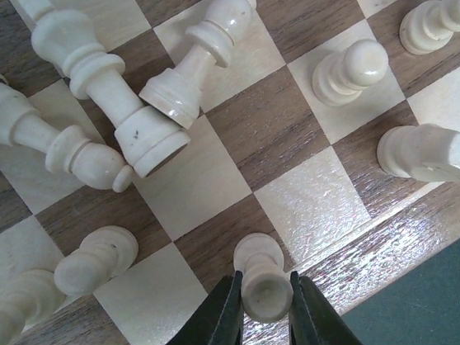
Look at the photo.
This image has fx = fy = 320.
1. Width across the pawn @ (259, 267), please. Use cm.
1.1 cm
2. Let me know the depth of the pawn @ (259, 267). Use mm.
84 mm
